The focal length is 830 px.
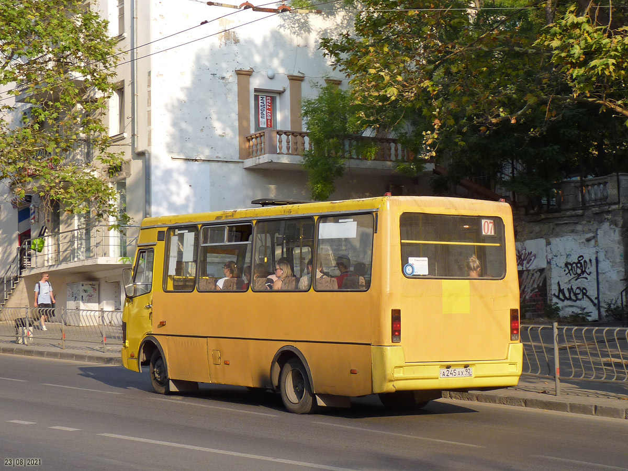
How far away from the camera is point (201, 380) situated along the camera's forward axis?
1201cm

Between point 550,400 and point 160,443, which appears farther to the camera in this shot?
point 550,400

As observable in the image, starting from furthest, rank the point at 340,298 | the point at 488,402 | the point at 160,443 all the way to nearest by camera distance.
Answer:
the point at 488,402
the point at 340,298
the point at 160,443

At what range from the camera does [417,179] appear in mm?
31391

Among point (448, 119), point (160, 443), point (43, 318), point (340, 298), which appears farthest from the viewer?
point (43, 318)

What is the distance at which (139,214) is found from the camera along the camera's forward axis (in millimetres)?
28375

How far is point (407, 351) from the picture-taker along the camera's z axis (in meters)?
9.52

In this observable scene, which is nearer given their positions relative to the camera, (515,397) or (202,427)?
(202,427)

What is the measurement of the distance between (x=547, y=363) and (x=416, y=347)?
3708mm

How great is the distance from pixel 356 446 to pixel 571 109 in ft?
57.8

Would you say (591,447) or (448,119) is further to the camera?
(448,119)

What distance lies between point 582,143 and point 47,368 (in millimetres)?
16836

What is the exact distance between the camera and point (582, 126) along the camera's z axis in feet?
79.6

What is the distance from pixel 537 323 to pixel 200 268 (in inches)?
575

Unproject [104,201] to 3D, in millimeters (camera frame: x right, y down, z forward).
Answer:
(-7041, -1151, 27828)

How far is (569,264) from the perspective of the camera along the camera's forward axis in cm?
2519

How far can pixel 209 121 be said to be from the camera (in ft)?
93.9

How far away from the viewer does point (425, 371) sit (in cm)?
960

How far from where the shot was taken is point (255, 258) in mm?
11180

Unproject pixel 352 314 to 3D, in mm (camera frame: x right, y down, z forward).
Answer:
(460, 936, 9781)

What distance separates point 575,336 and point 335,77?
67.2ft

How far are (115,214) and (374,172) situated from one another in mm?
9306

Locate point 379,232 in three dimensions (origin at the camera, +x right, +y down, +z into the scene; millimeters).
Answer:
(764, -33, 9633)
